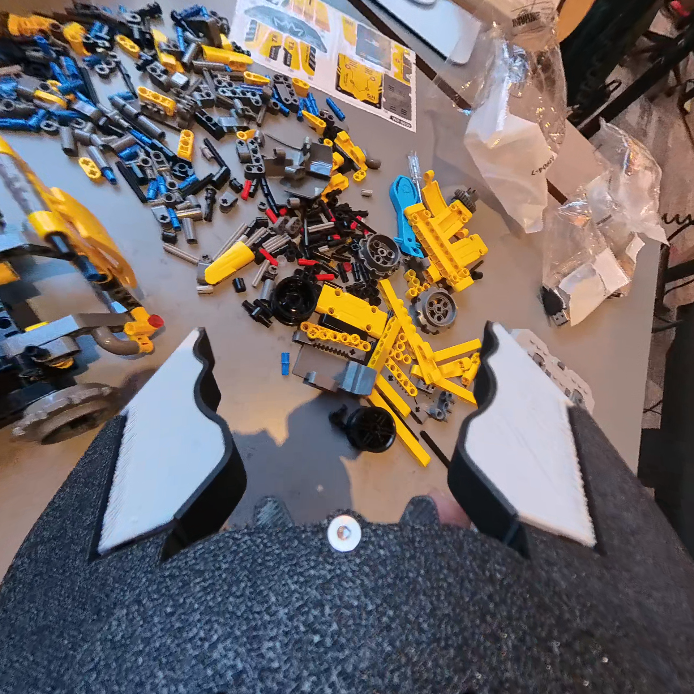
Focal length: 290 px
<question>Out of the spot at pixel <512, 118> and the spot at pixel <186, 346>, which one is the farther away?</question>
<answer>The spot at pixel <512, 118></answer>
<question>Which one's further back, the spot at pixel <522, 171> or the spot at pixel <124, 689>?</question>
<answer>The spot at pixel <522, 171></answer>
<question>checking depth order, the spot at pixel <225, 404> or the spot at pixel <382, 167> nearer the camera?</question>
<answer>The spot at pixel <225, 404></answer>
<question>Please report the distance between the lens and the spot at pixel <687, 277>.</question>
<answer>73.1 inches</answer>
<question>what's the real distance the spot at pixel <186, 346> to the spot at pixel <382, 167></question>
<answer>10.5 inches</answer>
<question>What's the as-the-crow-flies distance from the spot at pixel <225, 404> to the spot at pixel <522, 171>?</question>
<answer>13.2 inches</answer>
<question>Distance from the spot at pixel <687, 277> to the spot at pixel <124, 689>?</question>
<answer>114.0 inches</answer>
